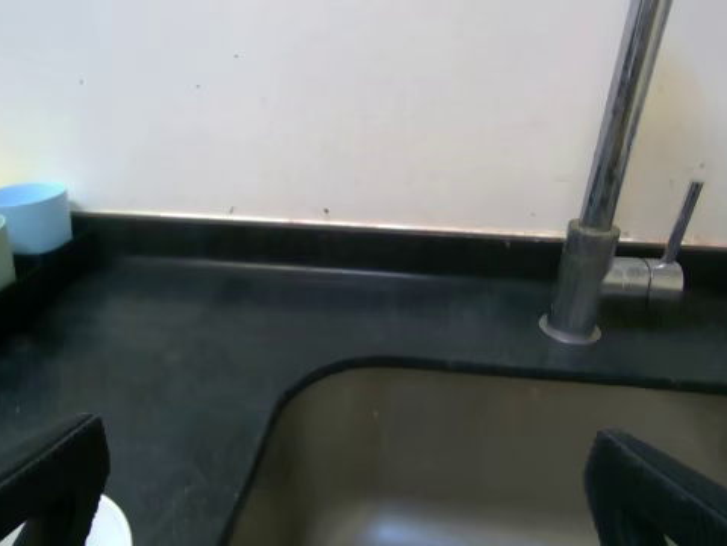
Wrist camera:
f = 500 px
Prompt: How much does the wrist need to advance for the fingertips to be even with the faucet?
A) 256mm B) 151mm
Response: A

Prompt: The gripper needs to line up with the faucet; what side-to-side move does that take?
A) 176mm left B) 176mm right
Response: B

